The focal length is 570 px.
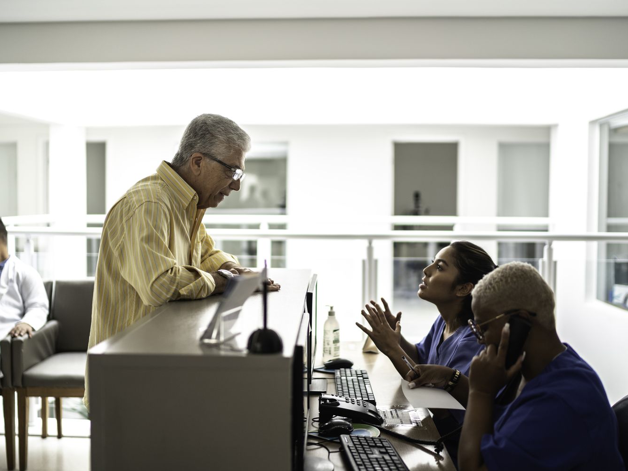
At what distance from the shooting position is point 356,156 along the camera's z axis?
26.8 feet

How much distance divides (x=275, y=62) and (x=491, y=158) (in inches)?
210

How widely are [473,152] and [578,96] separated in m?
2.18

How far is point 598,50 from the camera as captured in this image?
3305mm

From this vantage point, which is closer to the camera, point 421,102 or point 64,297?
point 64,297

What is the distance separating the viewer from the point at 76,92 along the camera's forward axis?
5951 millimetres

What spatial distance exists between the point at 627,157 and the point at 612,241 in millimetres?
2179

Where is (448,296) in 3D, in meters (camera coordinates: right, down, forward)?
(0.45, 0.20, 1.91)

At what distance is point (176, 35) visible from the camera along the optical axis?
339cm

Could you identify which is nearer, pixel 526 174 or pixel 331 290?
pixel 331 290

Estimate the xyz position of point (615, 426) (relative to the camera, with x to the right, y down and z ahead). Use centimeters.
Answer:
(65, 41, 124)

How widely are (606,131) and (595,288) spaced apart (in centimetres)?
235

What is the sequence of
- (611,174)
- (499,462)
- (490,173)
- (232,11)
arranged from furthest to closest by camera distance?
(490,173) → (611,174) → (232,11) → (499,462)

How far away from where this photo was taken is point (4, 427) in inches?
113

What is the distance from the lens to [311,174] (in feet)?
27.0

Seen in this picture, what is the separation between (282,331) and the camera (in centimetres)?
109

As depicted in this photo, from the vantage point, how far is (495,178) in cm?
799

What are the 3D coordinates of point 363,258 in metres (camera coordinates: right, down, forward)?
(0.30, 0.14, 3.40)

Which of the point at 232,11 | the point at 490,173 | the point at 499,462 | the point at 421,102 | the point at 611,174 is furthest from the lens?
the point at 490,173

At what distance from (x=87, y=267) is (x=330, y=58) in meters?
2.21

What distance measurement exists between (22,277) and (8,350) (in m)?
0.53

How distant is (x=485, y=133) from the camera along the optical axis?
8.02 m

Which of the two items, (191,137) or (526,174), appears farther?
(526,174)
